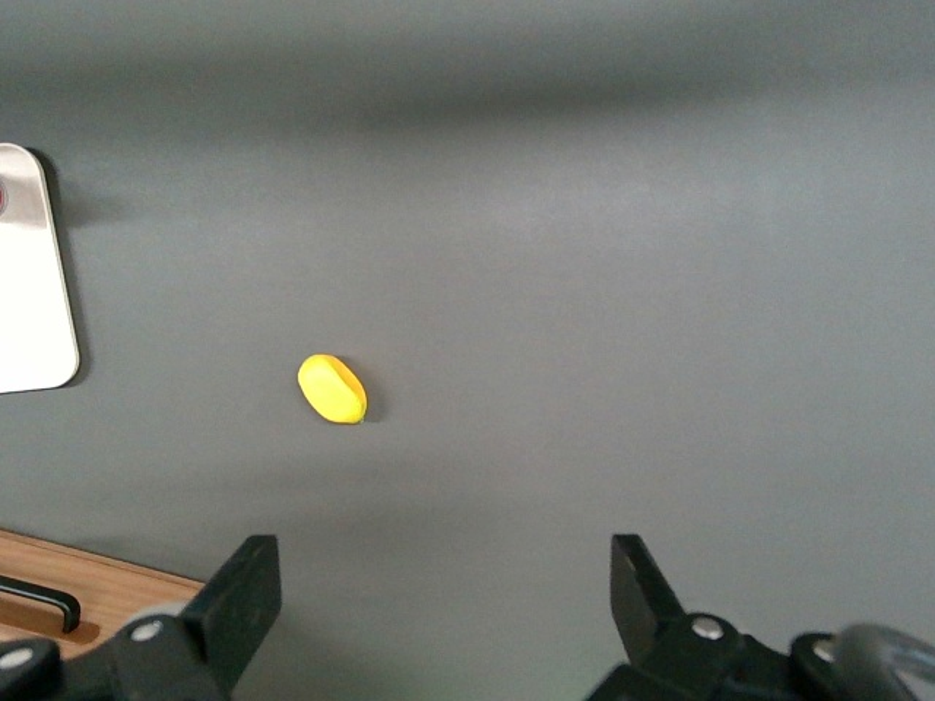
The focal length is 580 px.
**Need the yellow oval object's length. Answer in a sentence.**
The longest side of the yellow oval object is approximately 81 millimetres.

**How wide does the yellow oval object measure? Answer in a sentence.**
The span of the yellow oval object from edge to edge is 52 millimetres.

